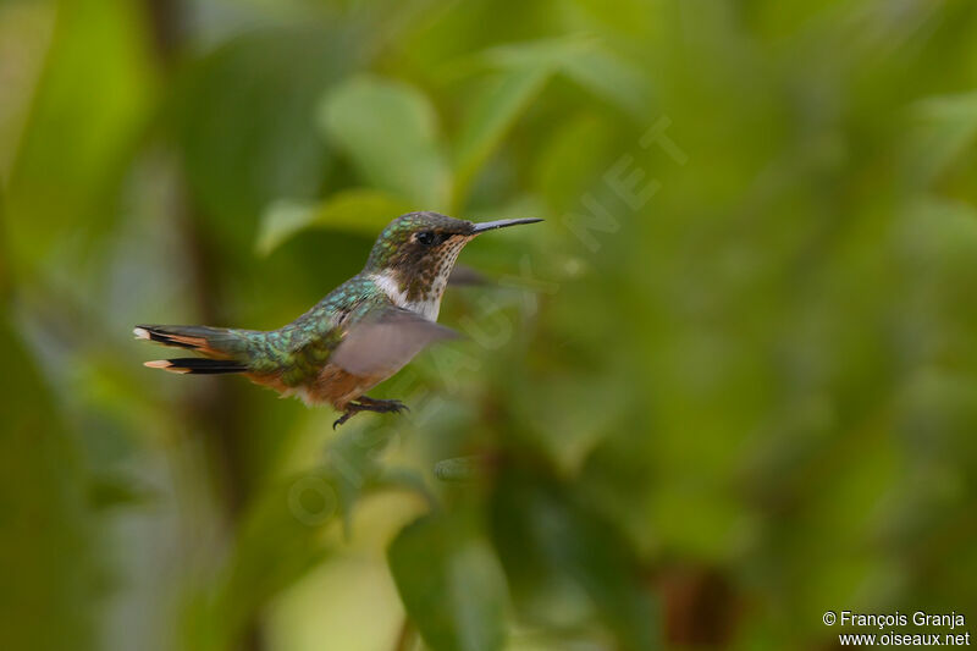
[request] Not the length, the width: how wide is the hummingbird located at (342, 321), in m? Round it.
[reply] 0.02
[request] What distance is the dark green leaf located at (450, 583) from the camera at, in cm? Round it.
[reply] 38
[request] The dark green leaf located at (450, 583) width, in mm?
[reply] 24
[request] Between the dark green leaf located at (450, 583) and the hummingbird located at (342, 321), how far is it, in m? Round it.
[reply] 0.12
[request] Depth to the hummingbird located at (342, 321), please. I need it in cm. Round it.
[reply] 28
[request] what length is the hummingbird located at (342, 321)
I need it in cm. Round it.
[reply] 7
